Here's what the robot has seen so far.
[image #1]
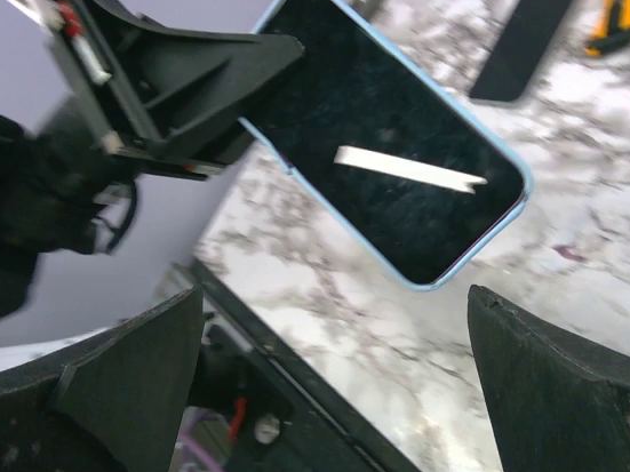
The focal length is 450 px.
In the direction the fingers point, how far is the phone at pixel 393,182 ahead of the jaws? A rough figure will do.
around 68mm
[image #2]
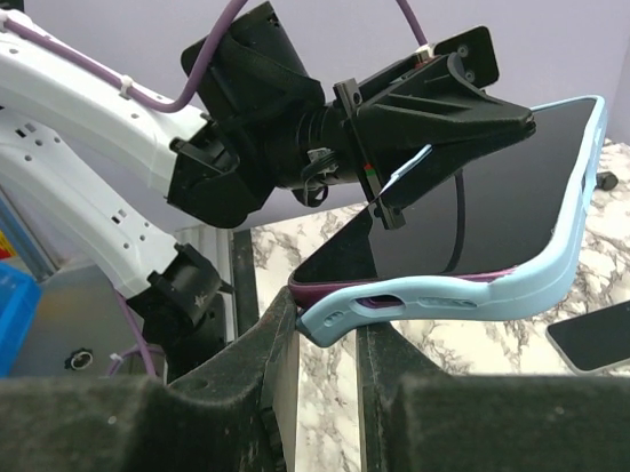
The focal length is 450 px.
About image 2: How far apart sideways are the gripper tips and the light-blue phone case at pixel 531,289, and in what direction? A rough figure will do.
44mm to the right
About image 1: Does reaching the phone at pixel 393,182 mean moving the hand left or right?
right
